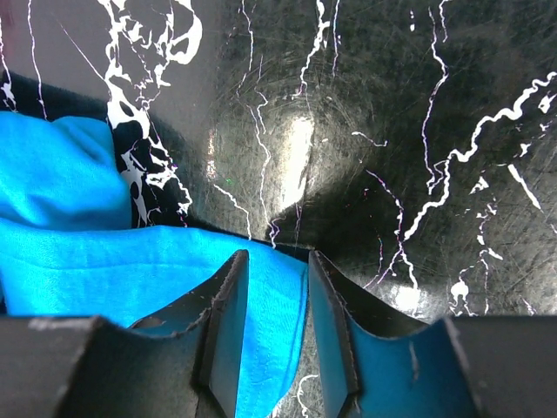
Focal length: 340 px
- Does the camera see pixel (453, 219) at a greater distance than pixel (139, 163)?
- No.
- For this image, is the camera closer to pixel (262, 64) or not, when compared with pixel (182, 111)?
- Yes.
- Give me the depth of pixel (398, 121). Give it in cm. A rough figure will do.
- 12 cm.
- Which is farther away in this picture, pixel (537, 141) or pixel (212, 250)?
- Pixel (212, 250).
